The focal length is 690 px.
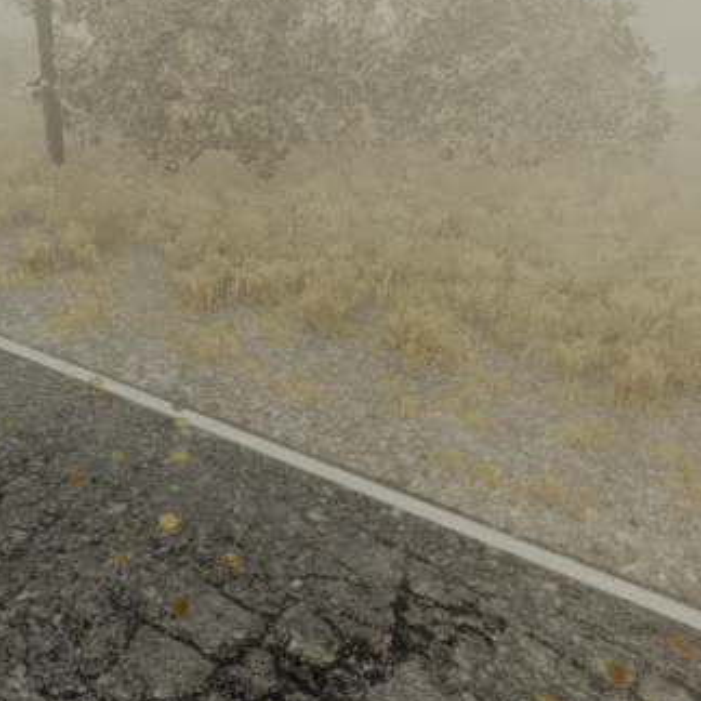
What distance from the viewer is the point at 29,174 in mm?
12054

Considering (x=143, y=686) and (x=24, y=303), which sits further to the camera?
(x=24, y=303)

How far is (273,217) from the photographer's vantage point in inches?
402

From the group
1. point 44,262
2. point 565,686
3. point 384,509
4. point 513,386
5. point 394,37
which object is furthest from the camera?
point 394,37

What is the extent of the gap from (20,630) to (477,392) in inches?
170

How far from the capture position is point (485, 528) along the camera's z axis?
4967mm

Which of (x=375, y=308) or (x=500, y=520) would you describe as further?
(x=375, y=308)

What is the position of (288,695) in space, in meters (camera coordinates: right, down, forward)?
(-0.33, 1.77, 3.67)

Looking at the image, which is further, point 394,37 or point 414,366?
point 394,37

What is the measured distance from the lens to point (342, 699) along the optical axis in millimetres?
3679

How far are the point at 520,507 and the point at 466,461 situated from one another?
63 centimetres

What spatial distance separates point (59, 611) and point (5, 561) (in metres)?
0.58

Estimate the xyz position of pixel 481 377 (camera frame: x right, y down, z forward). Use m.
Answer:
(1.26, 0.24, 6.94)

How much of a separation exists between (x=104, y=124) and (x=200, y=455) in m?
9.00

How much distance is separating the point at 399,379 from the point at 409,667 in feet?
11.0

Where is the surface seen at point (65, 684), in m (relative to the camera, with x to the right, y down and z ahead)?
(-1.48, 1.72, 3.59)

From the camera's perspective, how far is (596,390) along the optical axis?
6.95 meters

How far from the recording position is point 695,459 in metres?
6.06

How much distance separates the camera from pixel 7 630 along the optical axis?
3.83m

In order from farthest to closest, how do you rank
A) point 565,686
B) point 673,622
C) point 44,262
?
1. point 44,262
2. point 673,622
3. point 565,686

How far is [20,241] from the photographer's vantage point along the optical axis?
9400 mm

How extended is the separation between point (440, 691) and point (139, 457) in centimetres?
276

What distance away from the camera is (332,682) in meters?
3.76
